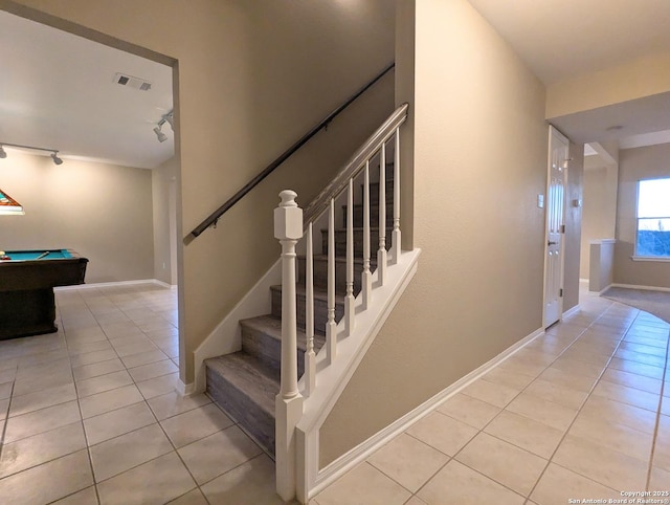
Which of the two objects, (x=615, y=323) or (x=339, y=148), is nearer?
(x=339, y=148)

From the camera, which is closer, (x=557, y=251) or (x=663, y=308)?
(x=557, y=251)

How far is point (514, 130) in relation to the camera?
2.59 metres

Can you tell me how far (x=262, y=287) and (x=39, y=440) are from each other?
1.39m

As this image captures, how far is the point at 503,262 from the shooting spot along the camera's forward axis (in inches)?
98.0

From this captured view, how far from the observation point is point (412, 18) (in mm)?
1650

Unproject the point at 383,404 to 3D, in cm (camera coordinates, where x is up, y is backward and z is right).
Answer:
(-76, -156, 24)

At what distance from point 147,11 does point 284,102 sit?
97cm

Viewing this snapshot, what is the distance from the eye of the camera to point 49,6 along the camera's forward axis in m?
1.50

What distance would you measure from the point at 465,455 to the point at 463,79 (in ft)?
6.94

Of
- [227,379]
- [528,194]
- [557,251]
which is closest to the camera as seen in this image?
[227,379]

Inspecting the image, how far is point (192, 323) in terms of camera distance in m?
2.02

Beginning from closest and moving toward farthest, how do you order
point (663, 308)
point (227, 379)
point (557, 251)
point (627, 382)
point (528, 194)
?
1. point (227, 379)
2. point (627, 382)
3. point (528, 194)
4. point (557, 251)
5. point (663, 308)

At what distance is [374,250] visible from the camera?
2.29 metres

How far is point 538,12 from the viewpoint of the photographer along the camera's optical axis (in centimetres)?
201

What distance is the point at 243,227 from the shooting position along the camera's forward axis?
2.27 metres

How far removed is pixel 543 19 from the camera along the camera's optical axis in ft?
6.83

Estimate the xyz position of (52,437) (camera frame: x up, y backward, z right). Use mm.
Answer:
(-939, -1596, -1434)

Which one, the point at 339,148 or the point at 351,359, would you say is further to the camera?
the point at 339,148

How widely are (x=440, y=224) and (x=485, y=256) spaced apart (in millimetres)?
655

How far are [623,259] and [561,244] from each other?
13.5 feet

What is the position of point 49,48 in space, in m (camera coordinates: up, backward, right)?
(1.65, -2.55, -2.31)

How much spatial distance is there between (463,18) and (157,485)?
2920mm
